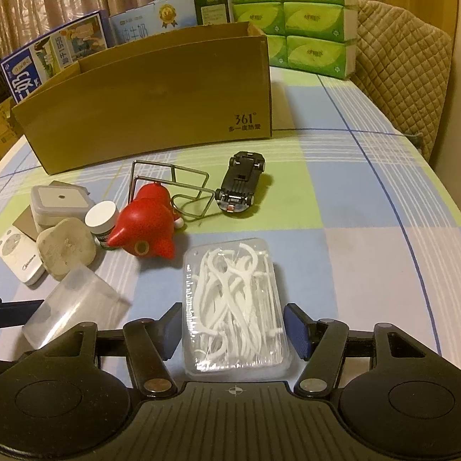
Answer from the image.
What distance separates the black toy car from the camera? No need to be exact. -> 22 centimetres
I'm wondering whether the black toy car is less wide than 1.6 centimetres. -> No
I'm trying to figure out if the red toy or the cardboard box at (x=183, y=87) is closer to the camera. Which? -> The red toy
How far does the white-capped jar lie from the point of view of this shot? No need to be exact. -> 20 centimetres
